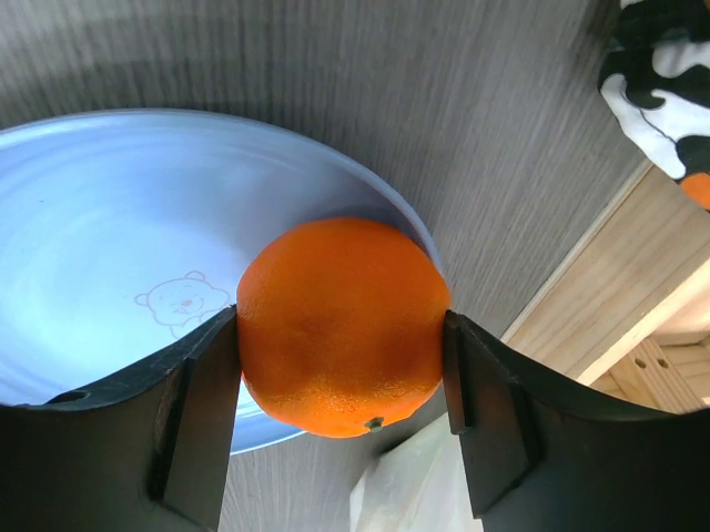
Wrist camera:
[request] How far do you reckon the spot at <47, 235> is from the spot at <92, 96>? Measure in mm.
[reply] I'd say 51 mm.
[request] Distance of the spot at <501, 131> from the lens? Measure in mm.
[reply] The depth is 163 mm.
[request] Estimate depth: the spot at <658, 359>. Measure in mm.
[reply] The camera is 311 mm from the spot at <658, 359>.
